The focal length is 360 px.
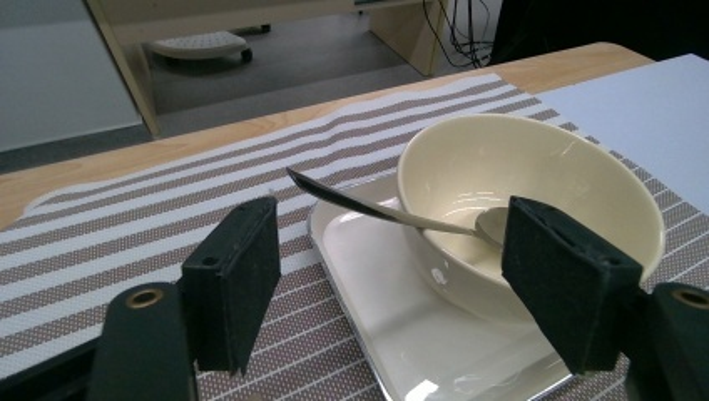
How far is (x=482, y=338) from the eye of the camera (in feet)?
0.610

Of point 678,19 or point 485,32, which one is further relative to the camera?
point 485,32

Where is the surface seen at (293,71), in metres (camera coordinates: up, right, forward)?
(0.559, -0.260, 1.569)

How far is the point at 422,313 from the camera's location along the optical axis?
7.69 inches

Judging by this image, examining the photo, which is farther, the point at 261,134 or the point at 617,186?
the point at 261,134

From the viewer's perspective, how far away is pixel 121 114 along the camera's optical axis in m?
1.150

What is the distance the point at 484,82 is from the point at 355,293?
0.920ft

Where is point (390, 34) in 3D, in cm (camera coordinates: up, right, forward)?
(79.4, 17.8, 173.1)

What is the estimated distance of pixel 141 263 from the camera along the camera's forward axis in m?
0.214

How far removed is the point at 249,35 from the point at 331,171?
179.1cm

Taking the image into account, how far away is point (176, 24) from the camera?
1.084 metres

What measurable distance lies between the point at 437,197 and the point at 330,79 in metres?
1.428

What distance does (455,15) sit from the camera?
1.590 metres

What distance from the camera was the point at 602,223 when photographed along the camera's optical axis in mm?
187

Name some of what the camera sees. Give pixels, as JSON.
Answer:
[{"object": "spoon", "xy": [393, 216]}]

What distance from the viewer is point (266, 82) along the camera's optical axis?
1.496 meters

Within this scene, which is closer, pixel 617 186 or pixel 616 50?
pixel 617 186

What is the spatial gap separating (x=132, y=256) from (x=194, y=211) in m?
0.046
